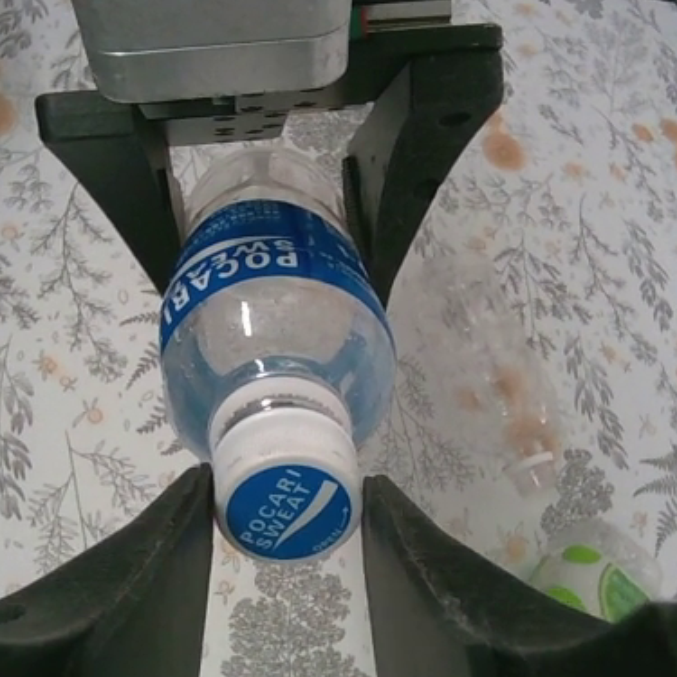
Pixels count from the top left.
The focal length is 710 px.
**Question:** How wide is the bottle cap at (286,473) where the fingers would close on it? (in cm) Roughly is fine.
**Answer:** Approximately 3 centimeters.

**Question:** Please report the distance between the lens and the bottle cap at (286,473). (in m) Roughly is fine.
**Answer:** The camera is 0.13 meters from the bottle cap at (286,473).

